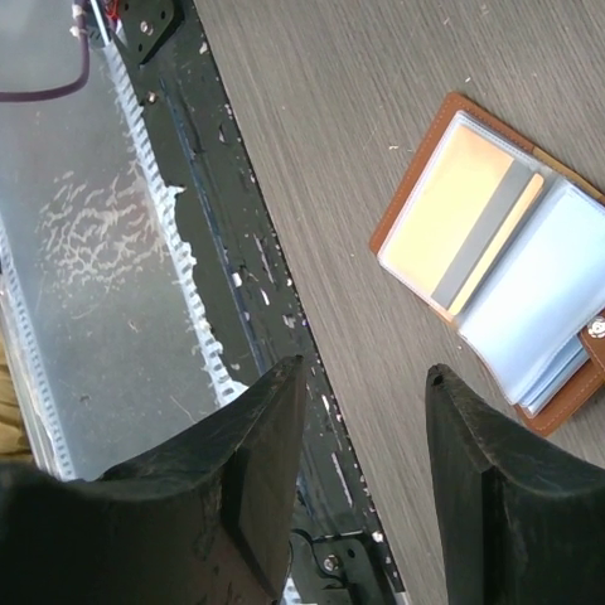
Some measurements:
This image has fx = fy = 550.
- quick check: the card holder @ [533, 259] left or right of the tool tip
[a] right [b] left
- a
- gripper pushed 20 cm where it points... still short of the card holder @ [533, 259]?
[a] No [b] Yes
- a
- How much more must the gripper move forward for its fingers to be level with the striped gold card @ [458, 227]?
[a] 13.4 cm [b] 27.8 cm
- a
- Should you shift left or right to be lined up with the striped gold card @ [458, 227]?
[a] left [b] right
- b
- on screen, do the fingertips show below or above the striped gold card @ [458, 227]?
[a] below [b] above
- a
